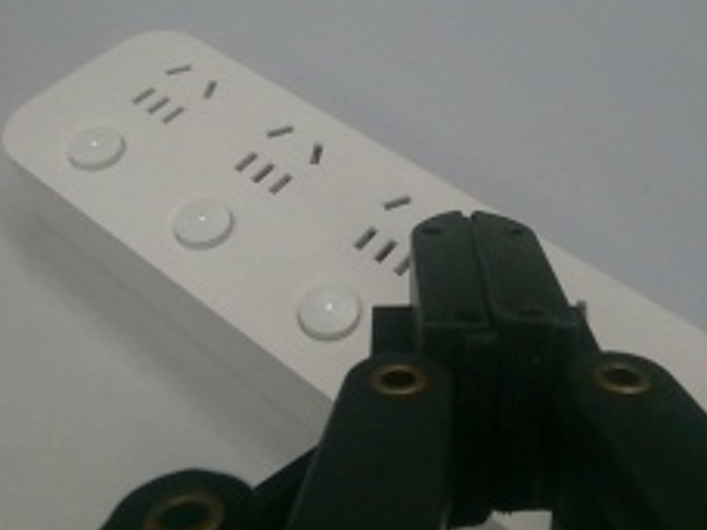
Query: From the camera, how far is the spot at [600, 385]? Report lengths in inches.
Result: about 2.7 in
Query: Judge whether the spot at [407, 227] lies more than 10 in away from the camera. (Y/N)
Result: N
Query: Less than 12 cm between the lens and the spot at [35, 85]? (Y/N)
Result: N
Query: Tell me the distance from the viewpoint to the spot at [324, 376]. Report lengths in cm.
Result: about 15.5 cm
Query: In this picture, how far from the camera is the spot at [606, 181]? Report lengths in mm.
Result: about 226 mm
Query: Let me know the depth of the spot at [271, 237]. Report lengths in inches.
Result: about 6.9 in
